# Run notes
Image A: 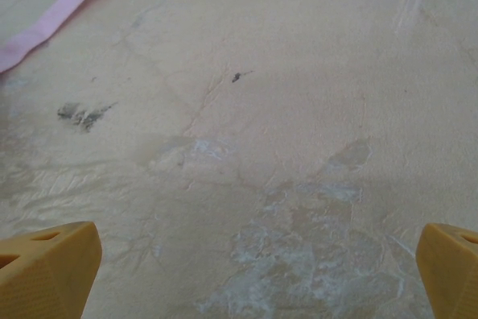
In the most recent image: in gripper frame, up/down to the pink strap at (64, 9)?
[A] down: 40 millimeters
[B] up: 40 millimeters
[B]
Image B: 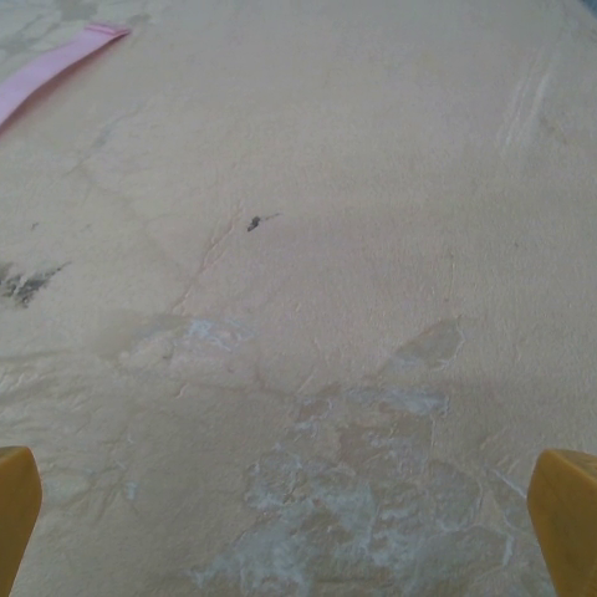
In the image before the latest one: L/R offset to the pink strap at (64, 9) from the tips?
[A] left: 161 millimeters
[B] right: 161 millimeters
[A]
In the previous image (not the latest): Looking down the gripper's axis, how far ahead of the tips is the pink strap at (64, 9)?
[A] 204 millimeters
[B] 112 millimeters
[A]
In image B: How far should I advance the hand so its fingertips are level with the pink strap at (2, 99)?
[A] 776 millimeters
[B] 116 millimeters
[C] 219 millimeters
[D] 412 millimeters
[C]
